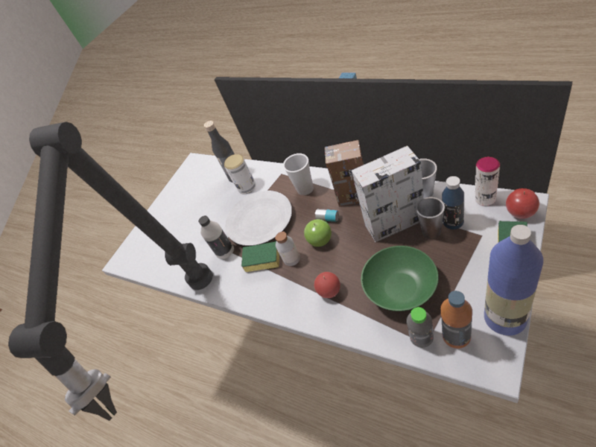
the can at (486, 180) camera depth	109 cm
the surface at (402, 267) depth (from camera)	110 cm
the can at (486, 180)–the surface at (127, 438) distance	190 cm
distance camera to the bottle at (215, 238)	123 cm
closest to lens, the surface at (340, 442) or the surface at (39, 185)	the surface at (39, 185)
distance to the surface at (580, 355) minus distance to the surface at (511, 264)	95 cm
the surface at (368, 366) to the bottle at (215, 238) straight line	105 cm
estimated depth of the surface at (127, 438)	201 cm
